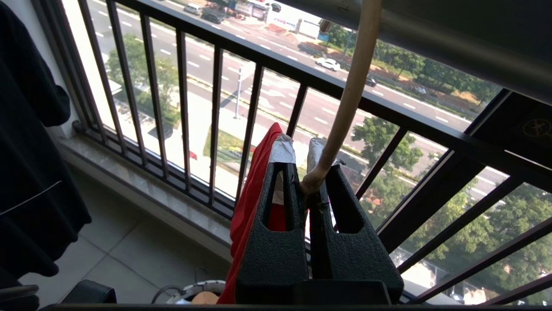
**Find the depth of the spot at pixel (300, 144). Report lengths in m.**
0.923

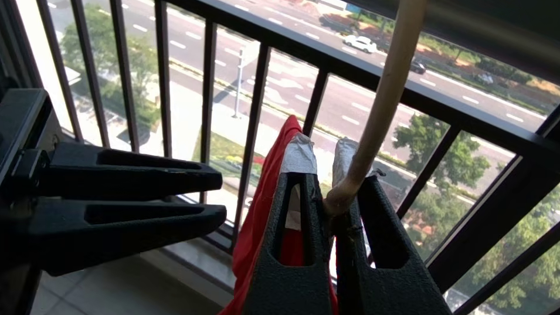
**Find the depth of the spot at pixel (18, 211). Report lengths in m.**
0.143

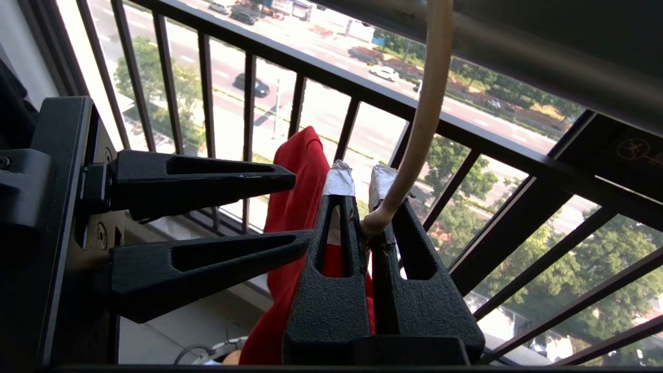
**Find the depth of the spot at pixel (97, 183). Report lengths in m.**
0.122

